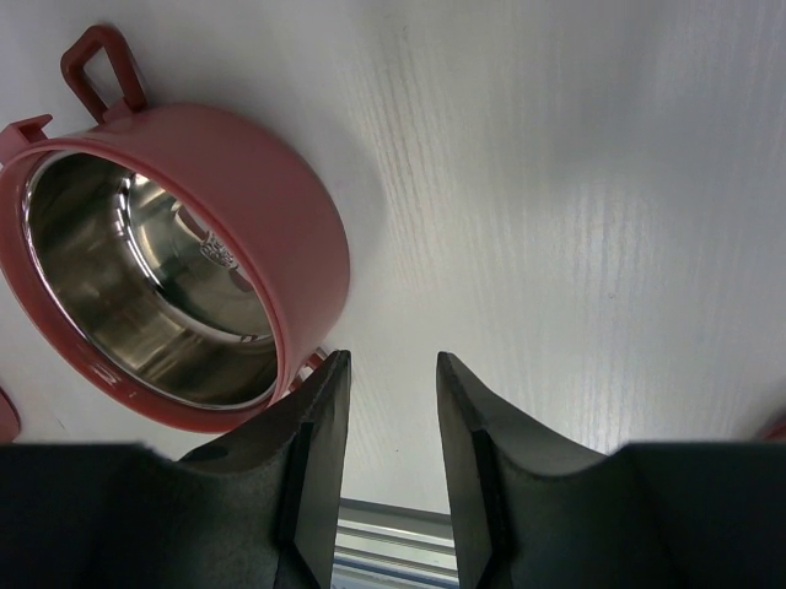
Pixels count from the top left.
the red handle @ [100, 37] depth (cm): 20.9
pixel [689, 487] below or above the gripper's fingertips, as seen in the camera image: below
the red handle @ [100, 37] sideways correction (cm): left by 12.9
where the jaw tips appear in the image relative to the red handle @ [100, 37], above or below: below
